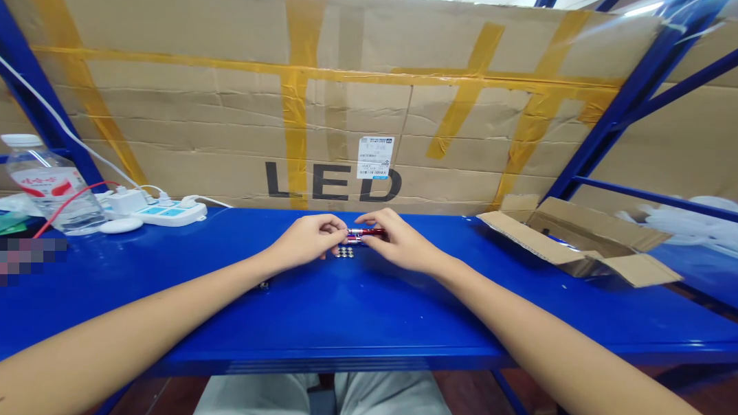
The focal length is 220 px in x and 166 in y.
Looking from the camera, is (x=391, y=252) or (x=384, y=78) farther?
(x=384, y=78)

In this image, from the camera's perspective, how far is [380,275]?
369 millimetres

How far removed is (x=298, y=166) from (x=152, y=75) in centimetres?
32.7

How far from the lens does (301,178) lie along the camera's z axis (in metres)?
0.512

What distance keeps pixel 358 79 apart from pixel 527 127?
0.390m

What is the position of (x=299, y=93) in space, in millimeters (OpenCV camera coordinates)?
(-136, -292, 394)

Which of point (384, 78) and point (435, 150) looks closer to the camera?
point (384, 78)

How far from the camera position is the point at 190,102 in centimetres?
36.9

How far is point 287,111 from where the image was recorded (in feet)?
1.339

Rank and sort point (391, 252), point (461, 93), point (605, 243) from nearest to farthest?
point (391, 252) < point (461, 93) < point (605, 243)

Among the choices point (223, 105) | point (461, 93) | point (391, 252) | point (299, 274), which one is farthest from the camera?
point (461, 93)

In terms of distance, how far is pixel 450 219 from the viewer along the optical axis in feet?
2.130

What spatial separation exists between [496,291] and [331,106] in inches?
18.65

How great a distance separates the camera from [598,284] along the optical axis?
1.343ft

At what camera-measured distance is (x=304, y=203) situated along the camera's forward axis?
0.553 meters

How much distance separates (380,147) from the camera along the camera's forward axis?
0.483 m

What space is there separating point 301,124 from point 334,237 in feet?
1.070

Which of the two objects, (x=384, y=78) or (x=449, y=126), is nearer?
(x=384, y=78)

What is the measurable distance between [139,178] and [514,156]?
2.921ft

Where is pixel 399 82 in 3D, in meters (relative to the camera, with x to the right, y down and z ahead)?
(0.057, -0.317, 0.410)

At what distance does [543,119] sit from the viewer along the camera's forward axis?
1.638 feet

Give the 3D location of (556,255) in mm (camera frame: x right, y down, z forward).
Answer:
(310, 105, 403)

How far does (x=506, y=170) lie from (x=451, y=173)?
0.142m
